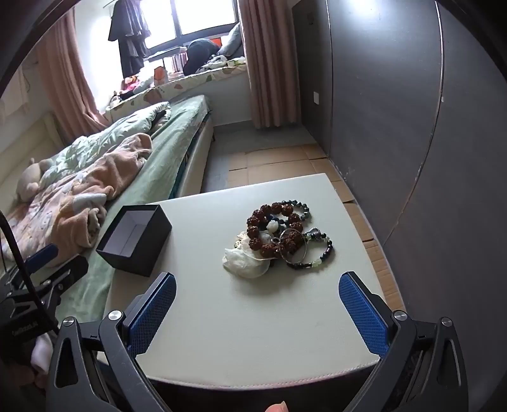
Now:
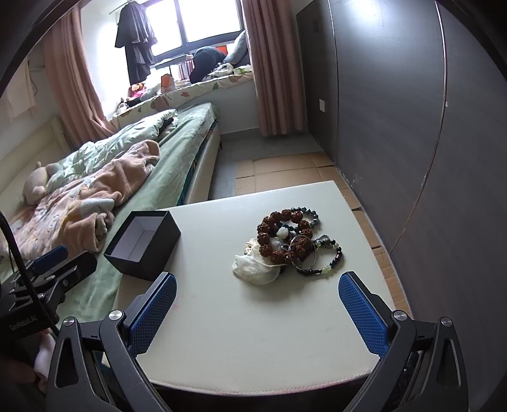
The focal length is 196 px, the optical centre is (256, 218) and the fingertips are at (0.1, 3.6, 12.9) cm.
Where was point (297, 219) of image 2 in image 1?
[287, 212]
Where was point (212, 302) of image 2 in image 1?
[203, 296]
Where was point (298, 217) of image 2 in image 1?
[289, 210]
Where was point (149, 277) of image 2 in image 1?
[140, 271]
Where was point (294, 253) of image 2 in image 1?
[284, 247]
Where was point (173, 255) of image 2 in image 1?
[164, 250]
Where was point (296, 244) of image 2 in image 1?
[285, 237]
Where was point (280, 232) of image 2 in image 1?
[270, 226]
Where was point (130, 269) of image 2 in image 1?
[122, 264]
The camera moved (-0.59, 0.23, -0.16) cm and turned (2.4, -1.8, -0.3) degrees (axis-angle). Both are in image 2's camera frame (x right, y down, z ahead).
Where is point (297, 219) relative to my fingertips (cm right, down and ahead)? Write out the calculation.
Same point in image 1: (287, 212)
Lens distortion: small
Without the rotation = (287, 212) rotated by (-2.4, 1.8, 0.3) degrees = (293, 220)
Disparity in x = 293 - 297 = -4 px, too small to triangulate
Depth ≈ 30.7 cm
Right of the camera = (x - centre x) × depth / focal length = (297 - 256) × 30.7 / 196 = 6.4 cm
Down from the camera = (y - centre y) × depth / focal length = (219 - 218) × 30.7 / 196 = 0.2 cm
From the fingertips = (right, down, depth) - fingertips = (6.4, 0.2, 30.7) - (0.1, 3.6, 12.9) = (6.3, -3.4, 17.8) cm
Between the fingers? no
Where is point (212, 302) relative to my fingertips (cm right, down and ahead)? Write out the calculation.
Same point in image 1: (203, 296)
Lens distortion: small
Without the rotation = (203, 296) rotated by (-2.4, 1.8, 0.3) degrees = (208, 305)
Disparity in x = 208 - 212 = -4 px, too small to triangulate
Depth ≈ 25.4 cm
Right of the camera ≈ -6.2 cm
Down from the camera ≈ 11.9 cm
From the fingertips = (right, down, depth) - fingertips = (-6.2, 11.9, 25.4) - (0.1, 3.6, 12.9) = (-6.3, 8.3, 12.5) cm
Between the fingers? no
